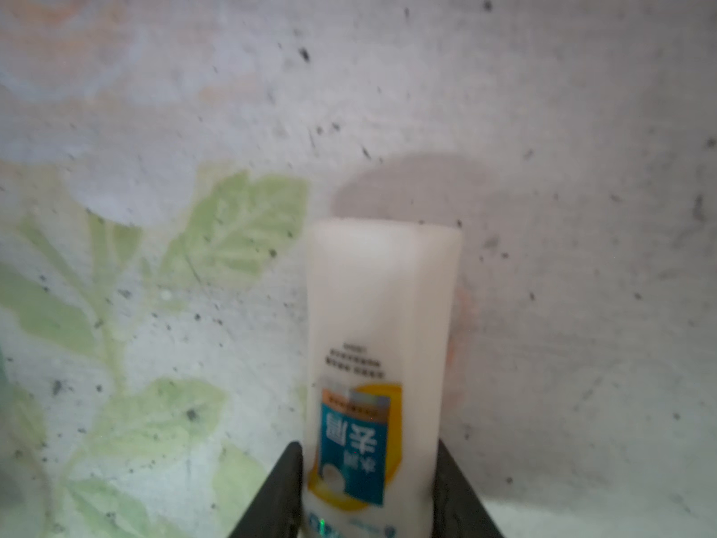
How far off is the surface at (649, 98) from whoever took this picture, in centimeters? 8.3 centimeters
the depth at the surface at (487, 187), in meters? 0.090 meters
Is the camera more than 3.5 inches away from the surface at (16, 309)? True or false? true
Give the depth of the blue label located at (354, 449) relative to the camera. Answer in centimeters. 7.0 centimeters
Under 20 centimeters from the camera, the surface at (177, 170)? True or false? true
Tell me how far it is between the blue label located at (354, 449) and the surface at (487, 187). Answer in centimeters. 7.6 centimeters
